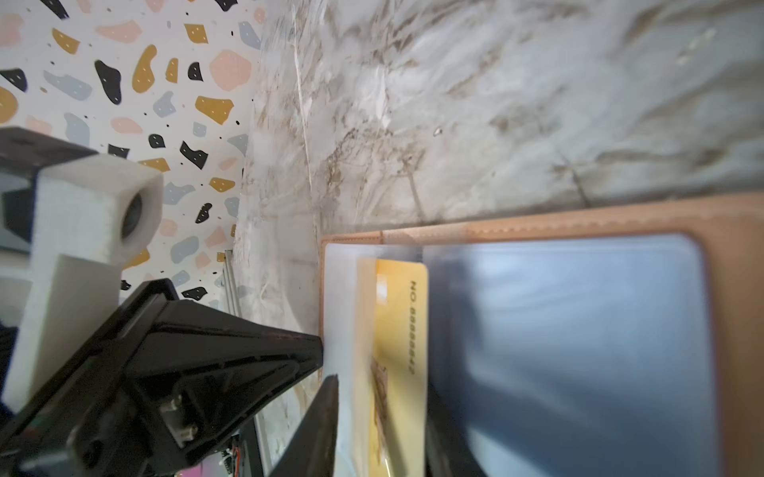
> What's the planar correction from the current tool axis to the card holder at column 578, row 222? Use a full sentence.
In the plane at right angles to the fingers, the tool must move to align with the card holder at column 578, row 222 by 48 mm right and 62 mm up.
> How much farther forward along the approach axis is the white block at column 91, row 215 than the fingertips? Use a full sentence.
Counting only the direction the gripper points, the white block at column 91, row 215 is ahead of the jaw tips by 9 mm.
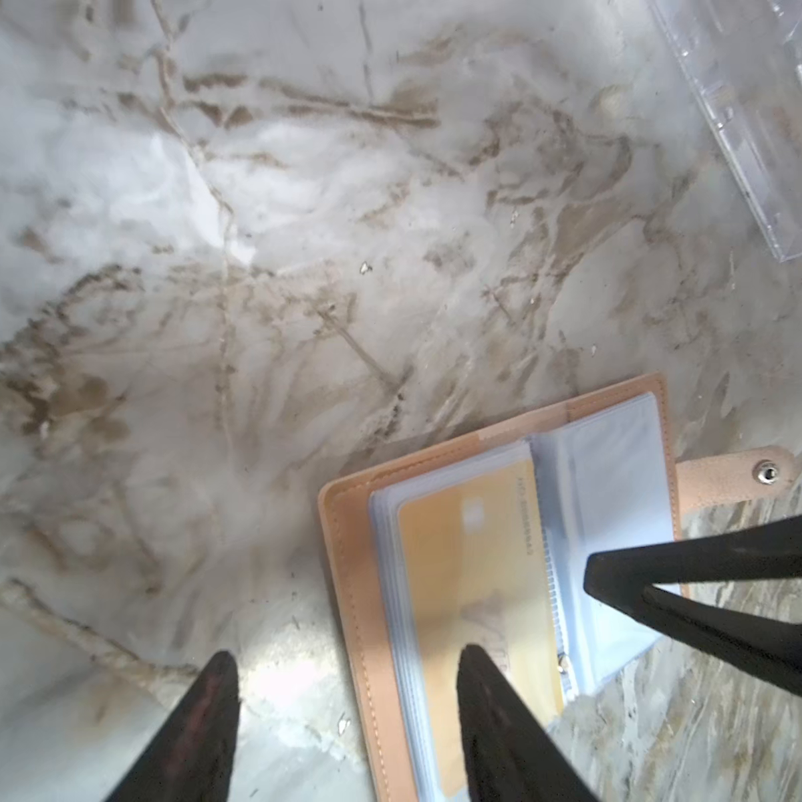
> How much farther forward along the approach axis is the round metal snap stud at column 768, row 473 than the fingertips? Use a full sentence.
Counting only the direction the gripper points, the round metal snap stud at column 768, row 473 is ahead of the jaw tips by 100 mm.
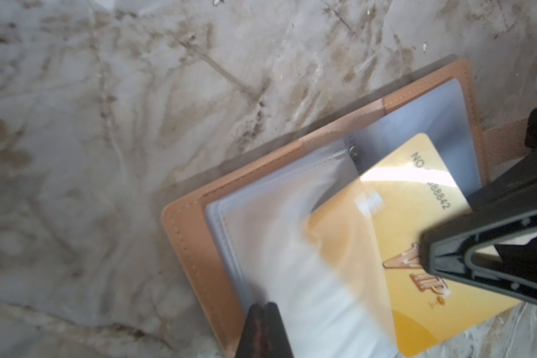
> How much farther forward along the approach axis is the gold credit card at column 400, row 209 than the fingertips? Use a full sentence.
Counting only the direction the gripper points, the gold credit card at column 400, row 209 is ahead of the jaw tips by 19 mm.
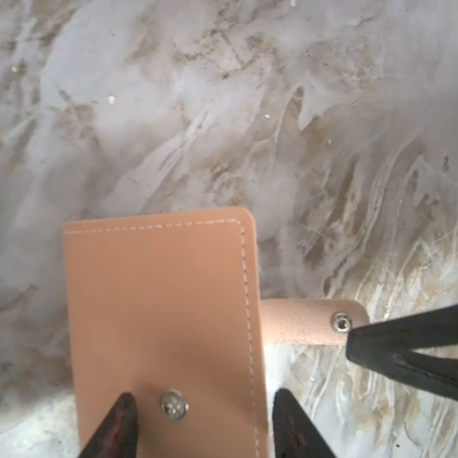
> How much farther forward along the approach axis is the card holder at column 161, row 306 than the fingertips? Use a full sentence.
Counting only the direction the gripper points, the card holder at column 161, row 306 is ahead of the jaw tips by 10 mm.
